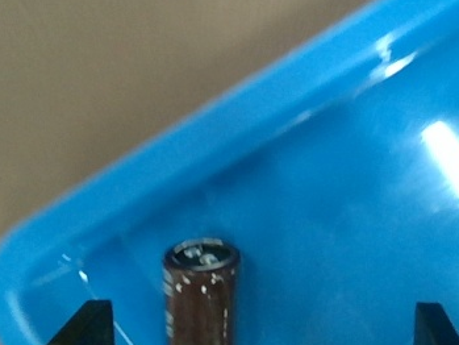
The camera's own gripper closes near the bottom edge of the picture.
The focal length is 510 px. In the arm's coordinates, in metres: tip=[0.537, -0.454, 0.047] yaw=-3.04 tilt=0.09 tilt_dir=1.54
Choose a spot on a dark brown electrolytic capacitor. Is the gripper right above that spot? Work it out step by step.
Dark brown electrolytic capacitor: pixel (200, 328)
Going straight down, the gripper lands at: (272, 268)
Error right in the picture ≈ -0.024 m
Error up in the picture ≈ -0.011 m
Picture right, in the arm's axes = (cos(yaw), sin(yaw)) = (cos(-3.04), sin(-3.04)) = (-0.995, -0.101)
Picture up, in the arm's axes = (-sin(yaw), cos(yaw)) = (0.101, -0.995)
Move = error right × picture right + error up × picture up = -0.024 × (-0.995, -0.101) + (-0.011) × (0.101, -0.995) = (0.023, 0.013) m
Goal = tip + move = (0.537, -0.454) + (0.023, 0.013) = (0.560, -0.441) m
Length of the move = √(0.023² + 0.013²) = 0.026 m
Lined up (within 0.02 m)? 0.026 ≥ 0.02, so no
